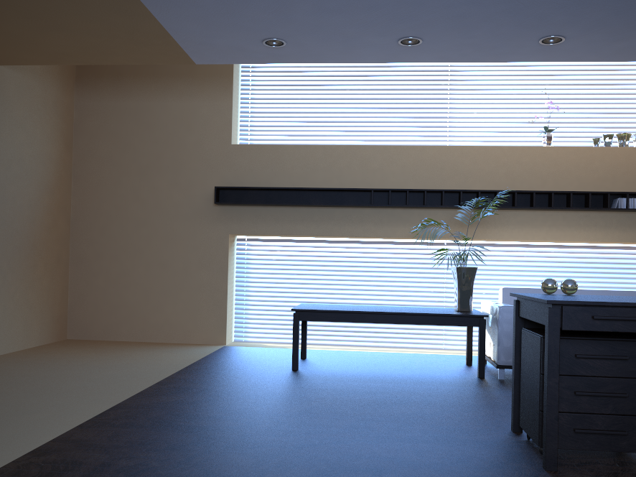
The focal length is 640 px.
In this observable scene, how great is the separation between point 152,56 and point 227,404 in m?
3.50

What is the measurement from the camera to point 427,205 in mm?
7629

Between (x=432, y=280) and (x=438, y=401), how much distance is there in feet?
10.9

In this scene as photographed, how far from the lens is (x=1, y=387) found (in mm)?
5017

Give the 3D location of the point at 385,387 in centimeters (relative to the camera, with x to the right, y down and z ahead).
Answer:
(58, 128, 546)

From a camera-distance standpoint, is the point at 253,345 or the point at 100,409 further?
the point at 253,345

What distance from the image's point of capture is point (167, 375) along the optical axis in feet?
18.9

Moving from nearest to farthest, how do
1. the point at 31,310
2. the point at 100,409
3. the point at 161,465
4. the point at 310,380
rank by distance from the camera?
the point at 161,465 → the point at 100,409 → the point at 310,380 → the point at 31,310

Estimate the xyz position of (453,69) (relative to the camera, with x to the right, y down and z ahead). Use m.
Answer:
(1.73, -2.17, 8.24)

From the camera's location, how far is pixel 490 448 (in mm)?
3683

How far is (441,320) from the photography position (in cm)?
613

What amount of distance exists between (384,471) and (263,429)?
3.35 ft

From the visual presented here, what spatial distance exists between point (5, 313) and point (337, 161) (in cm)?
417

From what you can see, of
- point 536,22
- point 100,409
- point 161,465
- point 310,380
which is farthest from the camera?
point 310,380

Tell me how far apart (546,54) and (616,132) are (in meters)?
2.66

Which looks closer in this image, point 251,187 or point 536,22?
point 536,22

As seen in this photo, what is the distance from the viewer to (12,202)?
6.88 meters

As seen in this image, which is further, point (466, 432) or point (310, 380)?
point (310, 380)

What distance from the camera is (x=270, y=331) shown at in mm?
8294

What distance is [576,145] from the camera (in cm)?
806

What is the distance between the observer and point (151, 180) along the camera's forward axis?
321 inches

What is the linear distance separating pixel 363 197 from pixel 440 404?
3540 millimetres

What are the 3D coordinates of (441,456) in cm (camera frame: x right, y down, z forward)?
(69, 121, 350)
